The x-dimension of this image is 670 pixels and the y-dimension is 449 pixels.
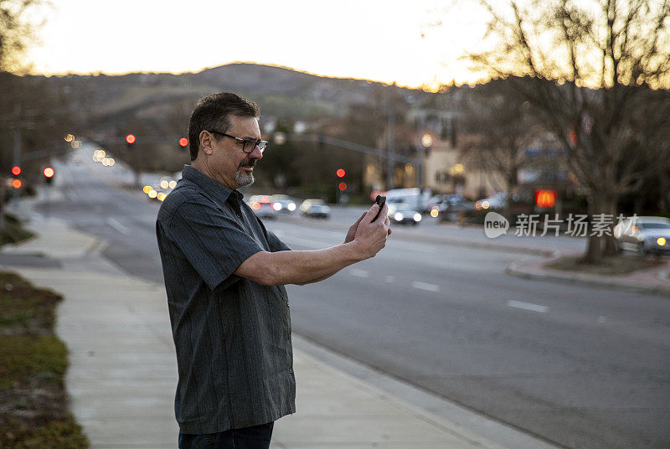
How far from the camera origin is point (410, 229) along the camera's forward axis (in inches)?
1674

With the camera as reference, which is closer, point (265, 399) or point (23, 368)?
point (265, 399)

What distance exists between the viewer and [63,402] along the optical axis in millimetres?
6855

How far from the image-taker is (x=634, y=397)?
8047 millimetres

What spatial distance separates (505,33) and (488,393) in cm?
1426

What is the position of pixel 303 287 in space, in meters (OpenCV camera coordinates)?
(-0.71, 1.42, 18.12)

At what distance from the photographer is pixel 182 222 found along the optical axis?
116 inches

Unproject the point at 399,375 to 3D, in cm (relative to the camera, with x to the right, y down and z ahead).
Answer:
(75, 174, 924)

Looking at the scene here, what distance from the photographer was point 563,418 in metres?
7.38

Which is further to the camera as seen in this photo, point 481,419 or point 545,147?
point 545,147

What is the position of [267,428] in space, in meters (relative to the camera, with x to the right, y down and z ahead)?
(-0.26, 0.79, 3.10)

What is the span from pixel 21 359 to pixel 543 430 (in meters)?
5.19

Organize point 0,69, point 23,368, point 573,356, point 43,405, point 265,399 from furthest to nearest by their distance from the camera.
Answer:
point 0,69 > point 573,356 > point 23,368 > point 43,405 > point 265,399

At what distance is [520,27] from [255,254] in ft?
61.5

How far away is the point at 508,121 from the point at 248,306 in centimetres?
4121

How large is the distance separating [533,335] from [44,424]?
749cm

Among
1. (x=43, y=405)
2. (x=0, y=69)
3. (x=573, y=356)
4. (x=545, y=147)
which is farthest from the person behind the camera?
(x=545, y=147)

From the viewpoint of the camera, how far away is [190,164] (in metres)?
3.18

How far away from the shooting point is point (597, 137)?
21.6 m

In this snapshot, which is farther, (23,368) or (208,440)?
(23,368)

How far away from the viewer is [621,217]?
21.2 meters

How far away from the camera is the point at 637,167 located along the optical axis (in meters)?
37.7

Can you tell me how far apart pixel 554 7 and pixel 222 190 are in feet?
60.5
